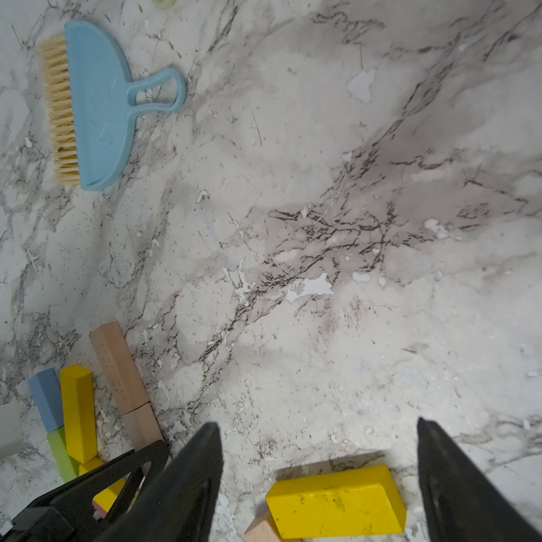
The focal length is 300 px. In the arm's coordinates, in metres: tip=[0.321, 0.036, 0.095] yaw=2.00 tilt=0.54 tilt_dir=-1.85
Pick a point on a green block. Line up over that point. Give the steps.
Green block: at (63, 453)
Where the gripper would land: (377, 344)
Gap right in the image ≈ -0.334 m
Gap up in the image ≈ -0.164 m
Image right, in the arm's axes = (cos(yaw), sin(yaw)) = (cos(2.00), sin(2.00)) = (-0.416, 0.909)
Image up, in the arm's axes = (-sin(yaw), cos(yaw)) = (-0.909, -0.416)
Move = gap right * image right + gap up * image up = -0.334 * (-0.416, 0.909) + (-0.164) * (-0.909, -0.416) = (0.288, -0.235) m
Target = tip + move = (0.321, 0.036) + (0.288, -0.235) = (0.609, -0.199) m
Distance to move = sqrt(0.288^2 + (-0.235)^2) = 0.372 m
Lined up before the move (within 0.02 m)? 0.372 >= 0.02, so no
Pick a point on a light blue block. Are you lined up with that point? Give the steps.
Light blue block: at (44, 399)
Where the gripper would land: (377, 344)
Gap right in the image ≈ -0.355 m
Gap up in the image ≈ -0.110 m
Image right, in the arm's axes = (cos(yaw), sin(yaw)) = (cos(2.00), sin(2.00)) = (-0.416, 0.909)
Image up, in the arm's axes = (-sin(yaw), cos(yaw)) = (-0.909, -0.416)
Move = gap right * image right + gap up * image up = -0.355 * (-0.416, 0.909) + (-0.110) * (-0.909, -0.416) = (0.248, -0.277) m
Target = tip + move = (0.321, 0.036) + (0.248, -0.277) = (0.569, -0.241) m
Distance to move = sqrt(0.248^2 + (-0.277)^2) = 0.372 m
Lined up (within 0.02 m)? 0.372 >= 0.02, so no
